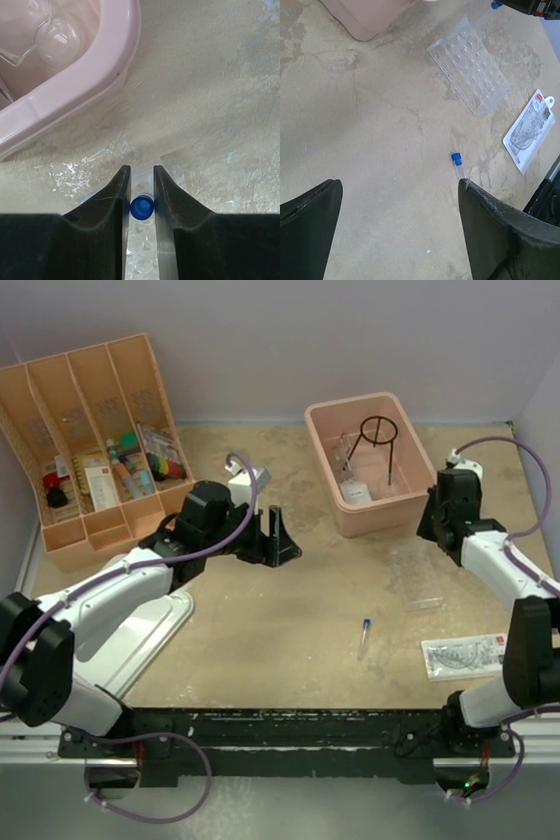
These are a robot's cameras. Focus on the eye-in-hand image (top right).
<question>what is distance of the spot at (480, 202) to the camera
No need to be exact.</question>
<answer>10 centimeters</answer>
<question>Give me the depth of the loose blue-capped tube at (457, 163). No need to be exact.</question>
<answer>37 centimeters</answer>
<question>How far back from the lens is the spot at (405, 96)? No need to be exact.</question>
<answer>34 centimeters</answer>
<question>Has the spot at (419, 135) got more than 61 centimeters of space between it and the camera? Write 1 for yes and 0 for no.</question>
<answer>0</answer>
